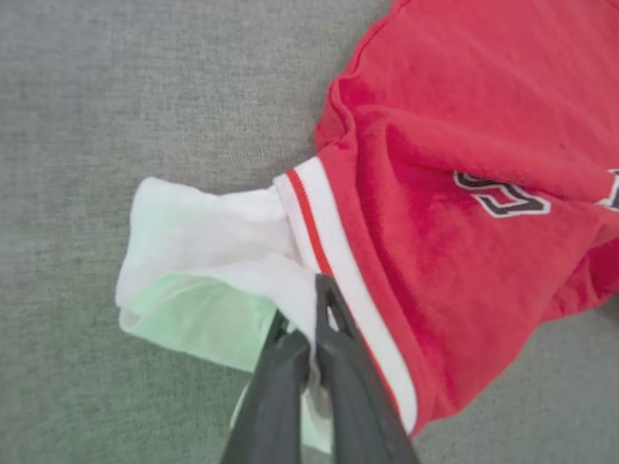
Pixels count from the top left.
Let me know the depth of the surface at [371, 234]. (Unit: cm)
The depth is 12.7 centimetres.

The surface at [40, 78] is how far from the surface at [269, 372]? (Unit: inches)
4.9 inches or so.

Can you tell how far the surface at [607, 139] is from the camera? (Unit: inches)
The camera is 7.4 inches from the surface at [607, 139].

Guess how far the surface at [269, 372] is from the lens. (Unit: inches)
The depth is 2.7 inches.

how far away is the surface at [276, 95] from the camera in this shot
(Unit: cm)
I'd say 13.7 centimetres.

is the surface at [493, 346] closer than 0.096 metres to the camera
No

